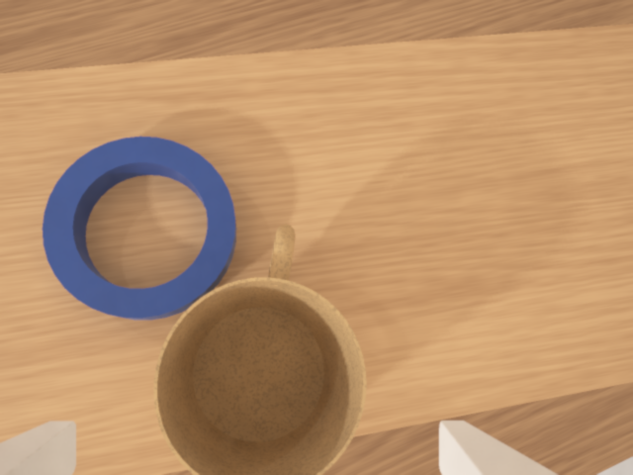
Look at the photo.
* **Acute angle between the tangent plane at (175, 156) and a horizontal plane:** 0 deg
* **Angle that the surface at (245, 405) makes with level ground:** 0 deg
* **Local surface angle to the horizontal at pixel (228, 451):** 85 deg
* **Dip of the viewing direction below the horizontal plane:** 76 deg
